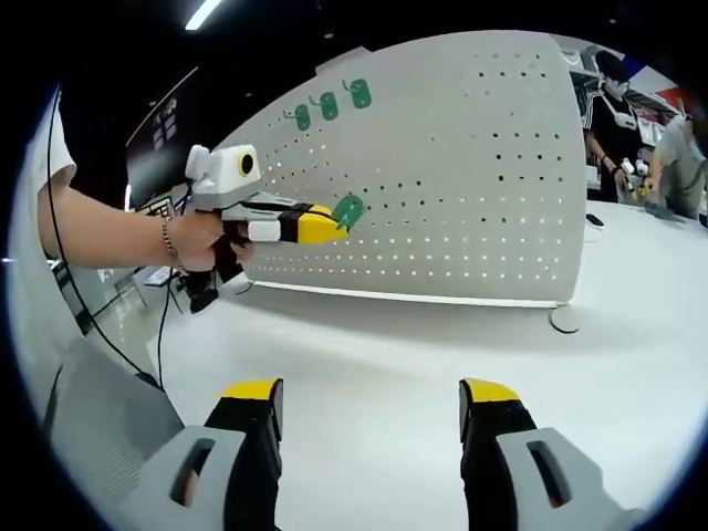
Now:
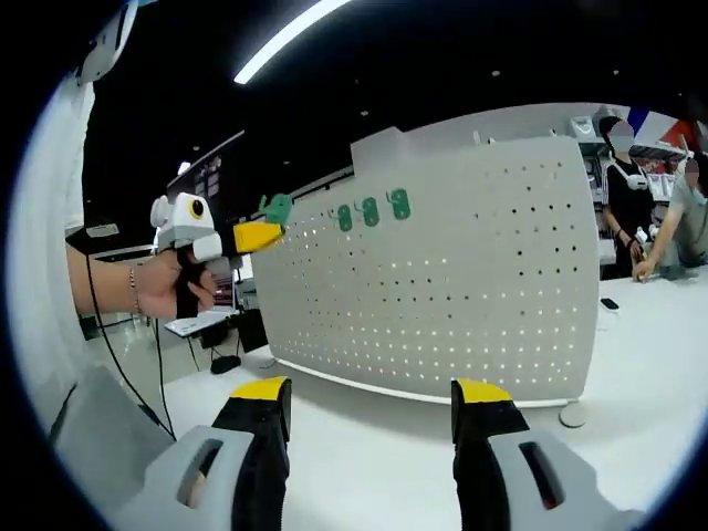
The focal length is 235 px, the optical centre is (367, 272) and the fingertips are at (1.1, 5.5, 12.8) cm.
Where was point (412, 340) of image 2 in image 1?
[386, 248]
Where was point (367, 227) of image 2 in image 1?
[326, 121]
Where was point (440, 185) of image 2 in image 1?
[404, 74]
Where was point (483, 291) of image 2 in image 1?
[460, 194]
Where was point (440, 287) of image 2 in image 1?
[413, 191]
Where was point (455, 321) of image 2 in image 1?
[431, 226]
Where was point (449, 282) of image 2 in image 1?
[422, 186]
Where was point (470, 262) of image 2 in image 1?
[443, 160]
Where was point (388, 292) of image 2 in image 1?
[358, 199]
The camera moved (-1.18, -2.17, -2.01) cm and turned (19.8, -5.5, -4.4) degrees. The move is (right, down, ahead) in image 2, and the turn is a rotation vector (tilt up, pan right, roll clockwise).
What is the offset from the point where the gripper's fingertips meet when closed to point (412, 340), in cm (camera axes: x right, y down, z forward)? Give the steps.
Same point in image 1: (386, 248)
Lens distortion: small
With the camera's turn undone = (386, 248) rotated by (-19.8, 5.5, 4.4) degrees = (409, 333)
Disparity in y = 333 − 340 = -7 px, too small to triangulate
Estimated depth ≈ 35.1 cm
Right of the camera ≈ 6.9 cm
Down from the camera ≈ 10.6 cm
From the fingertips = (right, down, depth) − fingertips = (6.9, 10.6, 35.1) − (1.1, 5.5, 12.8) = (5.8, 5.1, 22.3) cm
If I closed now, would that point be between the fingertips? no
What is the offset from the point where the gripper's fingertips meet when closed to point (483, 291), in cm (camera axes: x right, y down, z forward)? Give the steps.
Same point in image 1: (460, 194)
Lens distortion: small
With the camera's turn undone = (460, 194) rotated by (-19.8, 5.5, 4.4) degrees = (485, 284)
Disparity in y = 284 − 291 = -7 px, too small to triangulate
Estimated depth ≈ 28.1 cm
Right of the camera ≈ 15.2 cm
Down from the camera ≈ 2.5 cm
From the fingertips = (right, down, depth) − fingertips = (15.2, 2.5, 28.1) − (1.1, 5.5, 12.8) = (14.1, -3.0, 15.3) cm
If I closed now, would that point be between the fingertips? no
